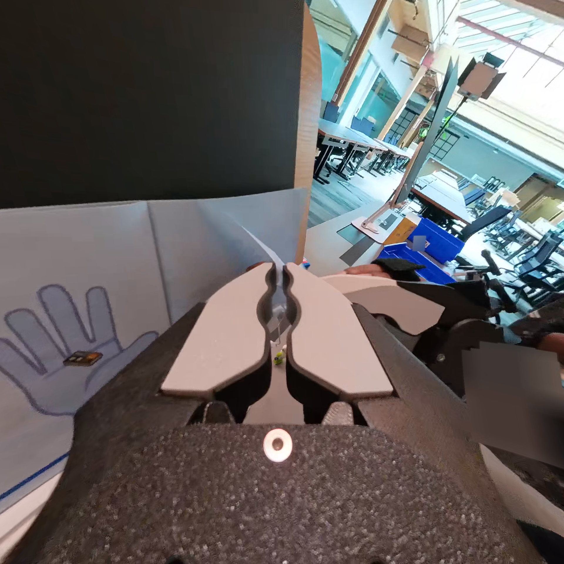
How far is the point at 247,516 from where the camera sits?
0.131 ft

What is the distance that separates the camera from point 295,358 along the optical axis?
0.237 ft

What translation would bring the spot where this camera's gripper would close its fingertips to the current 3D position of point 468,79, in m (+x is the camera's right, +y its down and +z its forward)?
(1.741, -1.884, 2.068)

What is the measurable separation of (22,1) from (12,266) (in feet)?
0.238

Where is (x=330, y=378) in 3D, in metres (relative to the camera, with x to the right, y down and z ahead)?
(0.014, 0.027, 0.067)

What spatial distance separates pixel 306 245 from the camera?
731 mm

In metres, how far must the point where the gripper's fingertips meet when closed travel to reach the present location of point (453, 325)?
0.131

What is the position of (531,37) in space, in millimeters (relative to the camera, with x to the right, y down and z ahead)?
(4521, -4420, 4282)

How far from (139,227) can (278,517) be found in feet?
0.350

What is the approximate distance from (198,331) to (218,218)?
77 millimetres

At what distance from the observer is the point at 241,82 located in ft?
0.427

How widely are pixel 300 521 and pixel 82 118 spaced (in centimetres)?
12.5

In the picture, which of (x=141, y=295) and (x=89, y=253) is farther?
(x=141, y=295)

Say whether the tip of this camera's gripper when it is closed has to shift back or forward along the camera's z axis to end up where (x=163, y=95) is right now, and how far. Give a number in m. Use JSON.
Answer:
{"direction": "back", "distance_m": 0.045}

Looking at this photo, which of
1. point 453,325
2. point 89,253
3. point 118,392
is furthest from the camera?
point 453,325

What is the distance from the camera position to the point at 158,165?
0.104m

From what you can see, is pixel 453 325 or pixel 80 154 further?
pixel 453 325

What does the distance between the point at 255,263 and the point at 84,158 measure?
10.5 centimetres

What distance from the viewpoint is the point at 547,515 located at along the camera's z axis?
394 millimetres

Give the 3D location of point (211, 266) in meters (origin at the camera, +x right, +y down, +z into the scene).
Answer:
(-0.042, -0.009, 0.142)

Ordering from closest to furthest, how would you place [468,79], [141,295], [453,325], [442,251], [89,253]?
[89,253] < [141,295] < [453,325] < [442,251] < [468,79]

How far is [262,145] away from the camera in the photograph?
158 mm

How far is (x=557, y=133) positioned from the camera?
187.75 inches

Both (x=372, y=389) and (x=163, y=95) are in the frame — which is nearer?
(x=372, y=389)

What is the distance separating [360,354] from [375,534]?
0.135 feet

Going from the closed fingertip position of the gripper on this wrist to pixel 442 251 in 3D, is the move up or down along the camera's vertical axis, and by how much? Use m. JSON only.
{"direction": "up", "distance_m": 0.142}

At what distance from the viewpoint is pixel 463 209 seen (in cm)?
282.2
